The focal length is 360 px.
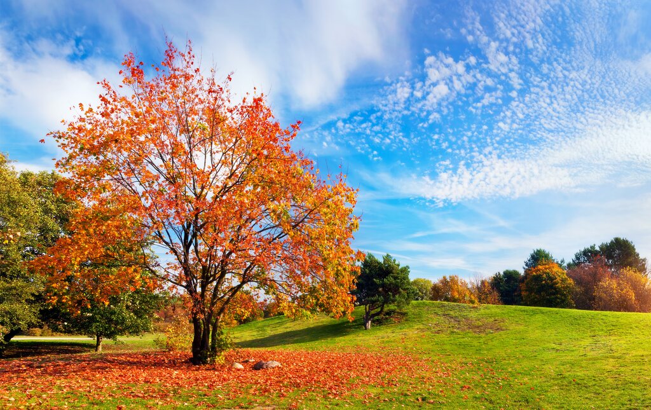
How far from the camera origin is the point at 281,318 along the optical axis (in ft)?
231

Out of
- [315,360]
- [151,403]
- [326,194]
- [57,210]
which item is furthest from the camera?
[57,210]

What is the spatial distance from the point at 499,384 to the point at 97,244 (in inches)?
848

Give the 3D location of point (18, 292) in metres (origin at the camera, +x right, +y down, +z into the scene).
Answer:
(-22.26, 6.35, 25.84)

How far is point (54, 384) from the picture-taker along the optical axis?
13.4 m

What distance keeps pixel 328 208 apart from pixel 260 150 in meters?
4.74

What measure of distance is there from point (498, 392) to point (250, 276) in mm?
13835

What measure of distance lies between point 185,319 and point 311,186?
53.8 ft

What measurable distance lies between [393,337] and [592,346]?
63.2 feet

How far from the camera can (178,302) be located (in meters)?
26.7

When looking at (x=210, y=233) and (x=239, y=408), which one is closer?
(x=239, y=408)

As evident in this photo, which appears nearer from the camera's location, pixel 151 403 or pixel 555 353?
pixel 151 403

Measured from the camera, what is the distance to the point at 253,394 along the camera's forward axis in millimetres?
14359

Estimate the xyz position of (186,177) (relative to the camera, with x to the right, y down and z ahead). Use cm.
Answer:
(-709, -140, 1822)

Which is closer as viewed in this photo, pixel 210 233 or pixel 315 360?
pixel 210 233

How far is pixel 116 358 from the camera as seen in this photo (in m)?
21.8

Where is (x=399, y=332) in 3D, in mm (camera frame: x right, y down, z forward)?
(9113, 15723, 43906)

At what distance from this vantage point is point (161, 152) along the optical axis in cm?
1870

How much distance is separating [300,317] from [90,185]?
1303cm

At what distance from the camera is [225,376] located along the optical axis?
1720 centimetres

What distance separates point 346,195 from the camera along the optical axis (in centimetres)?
1878

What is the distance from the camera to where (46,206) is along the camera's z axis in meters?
30.0

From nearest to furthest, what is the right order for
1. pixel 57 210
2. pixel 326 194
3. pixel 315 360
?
pixel 326 194 < pixel 315 360 < pixel 57 210
